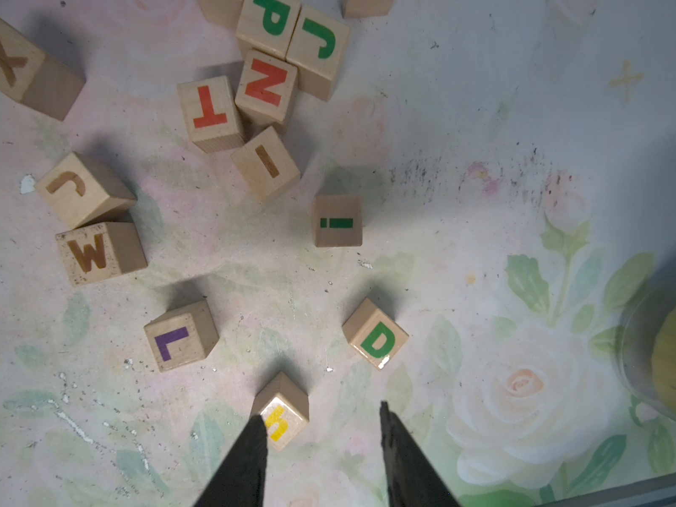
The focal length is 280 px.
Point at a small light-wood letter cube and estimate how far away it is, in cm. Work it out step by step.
Position in the image: (182, 335)
Opposite edges: (173, 310), (191, 362)
Span in pixels = sqrt((191 - 173)**2 + (362 - 310)**2) = 55 px
Physical span ~ 3.2 cm
Depth = focal length * physical span / span in pixels = 280 * 3.2 / 55 = 16.3 cm
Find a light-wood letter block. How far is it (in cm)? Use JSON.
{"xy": [100, 250], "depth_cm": 16.6}
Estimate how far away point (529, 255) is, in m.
0.22
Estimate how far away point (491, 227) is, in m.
0.21
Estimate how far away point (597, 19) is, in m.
0.20
